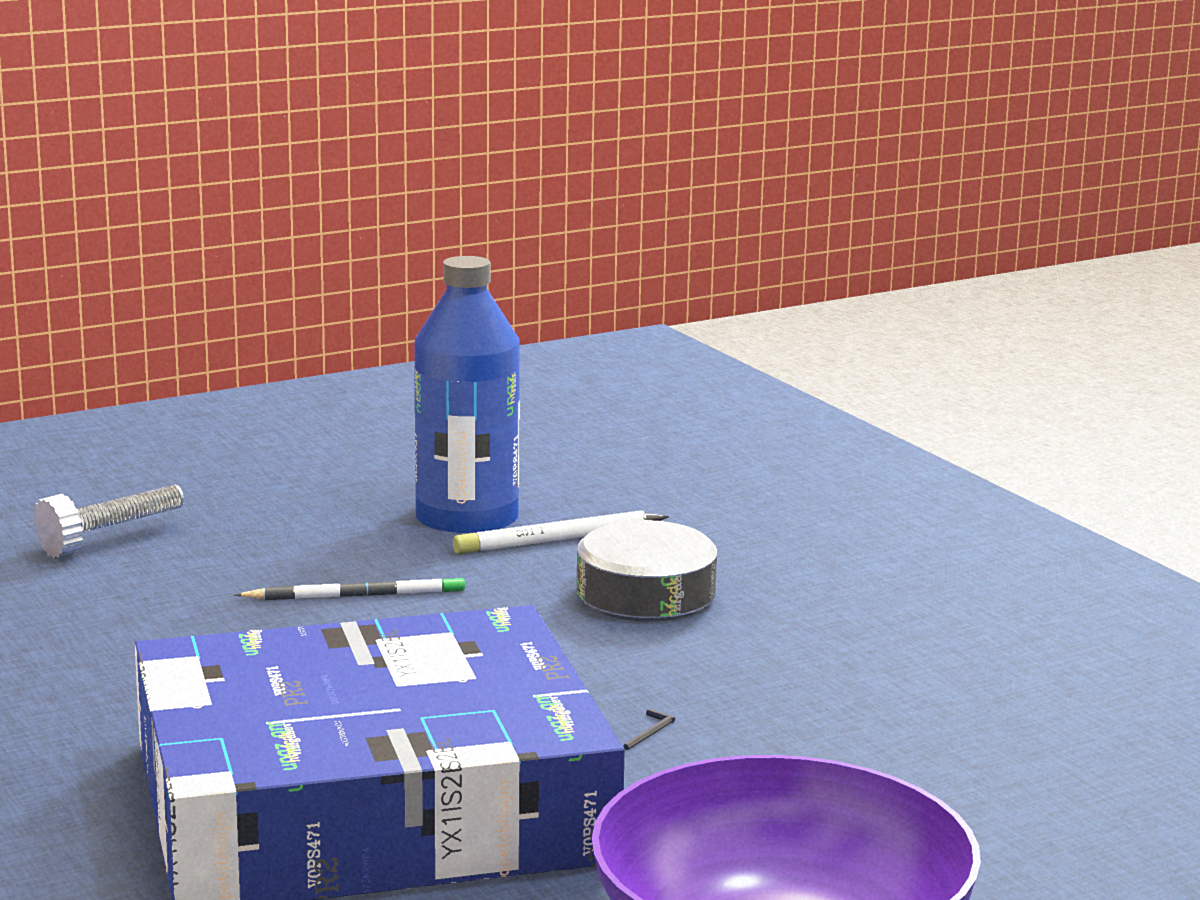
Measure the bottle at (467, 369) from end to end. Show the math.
True span ≈ 17.9 cm
Edges: (467, 256), (467, 532)
Span in the image = 532 − 256 = 276 px
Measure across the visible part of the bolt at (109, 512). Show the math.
True span ≈ 9.7 cm
Edges: (35, 531), (182, 495)
Span in the image = √((182 − 35)² + (531 − 495)²) = 151 px
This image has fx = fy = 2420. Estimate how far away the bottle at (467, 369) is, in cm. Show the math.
Depth = focal length × true span ÷ span in the image = 2420 × 17.9 ÷ 276 = 156.9 cm
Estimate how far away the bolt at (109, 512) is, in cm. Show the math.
Depth = focal length × true span ÷ span in the image = 2420 × 9.7 ÷ 151 = 155.5 cm
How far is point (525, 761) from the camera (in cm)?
113.2
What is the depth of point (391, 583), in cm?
147.0
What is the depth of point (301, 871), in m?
1.119
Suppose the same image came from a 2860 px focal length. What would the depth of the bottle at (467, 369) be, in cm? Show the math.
Depth = focal length × true span ÷ span in the image = 2860 × 17.9 ÷ 276 = 185.5 cm
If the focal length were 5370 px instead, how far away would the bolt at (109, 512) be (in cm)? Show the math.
Depth = focal length × true span ÷ span in the image = 5370 × 9.7 ÷ 151 = 345.0 cm
